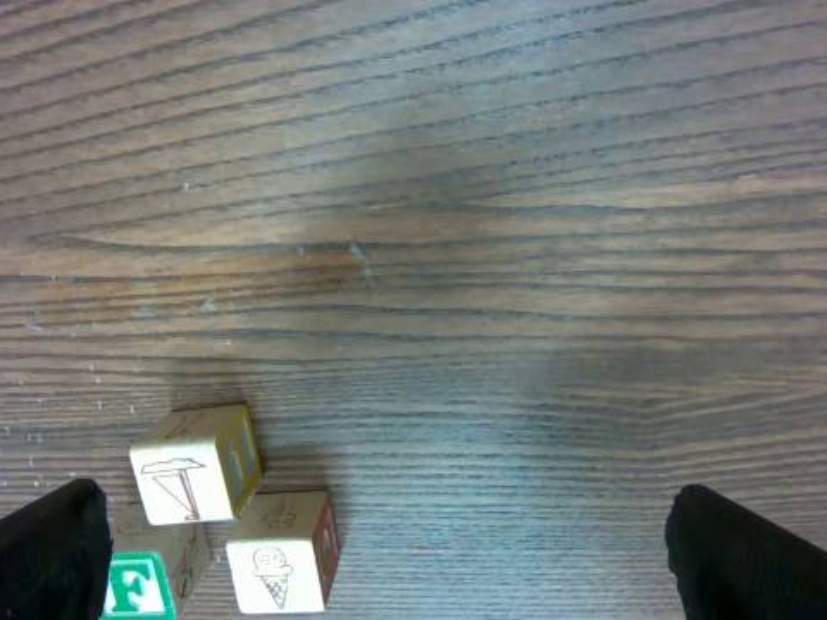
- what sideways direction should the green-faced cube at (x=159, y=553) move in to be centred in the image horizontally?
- Right.
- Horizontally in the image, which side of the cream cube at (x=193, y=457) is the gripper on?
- Right.
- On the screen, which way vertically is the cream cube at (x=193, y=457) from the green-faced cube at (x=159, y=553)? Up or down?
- Up.
